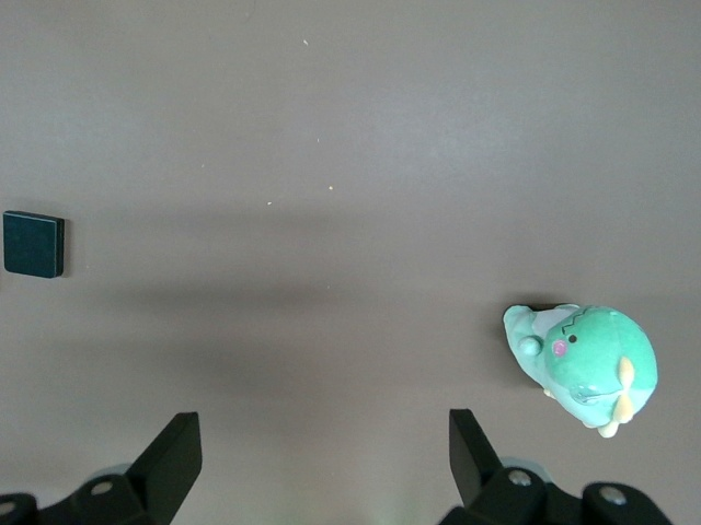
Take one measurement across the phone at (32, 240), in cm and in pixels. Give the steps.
Actual size ≈ 8.6 cm
Edge pixels: (31, 276), (34, 214)
Size in pixels = √((34 − 31)² + (276 − 214)²) = 62 px
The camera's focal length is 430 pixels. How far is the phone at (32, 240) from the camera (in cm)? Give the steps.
Distance from the camera = focal length × actual size / size in pixels = 430 × 8.6 / 62 = 59.6 cm
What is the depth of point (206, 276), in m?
0.584
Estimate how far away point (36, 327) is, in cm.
61.1
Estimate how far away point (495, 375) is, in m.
0.598
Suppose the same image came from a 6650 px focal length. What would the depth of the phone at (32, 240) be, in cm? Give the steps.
Distance from the camera = focal length × actual size / size in pixels = 6650 × 8.6 / 62 = 922.4 cm
